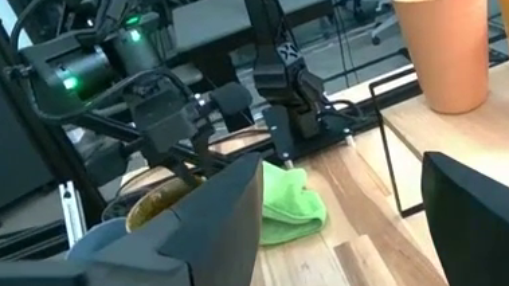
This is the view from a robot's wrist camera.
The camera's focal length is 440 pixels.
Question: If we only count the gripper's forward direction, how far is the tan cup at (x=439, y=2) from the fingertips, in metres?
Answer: Roughly 0.282 metres

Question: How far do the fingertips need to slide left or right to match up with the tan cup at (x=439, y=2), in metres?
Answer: 0.101 metres to the right

